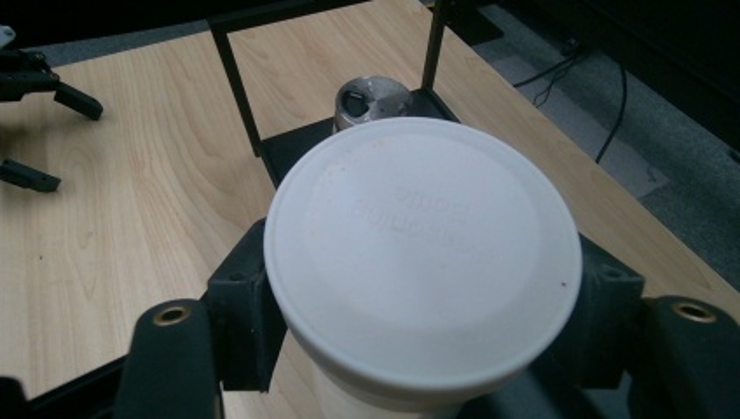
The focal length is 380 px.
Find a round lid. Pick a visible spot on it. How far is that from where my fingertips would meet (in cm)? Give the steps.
Where the fingertips would meet: at (399, 232), depth ≈ 11.2 cm
Round lid: at (423, 247), depth ≈ 7.3 cm
Forward = object depth − fingertip depth = 7.3 − 11.2 = -3.9 cm
Right of the fingertips ≈ 0.1 cm
Down from the fingertips ≈ 0.0 cm
Straight-line distance = √(forward² + right² + down²) = √((-3.9)² + 0.1² + 0.0²) = 3.9 cm
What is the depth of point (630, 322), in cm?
6.9
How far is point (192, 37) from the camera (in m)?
0.495
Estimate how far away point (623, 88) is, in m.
1.583
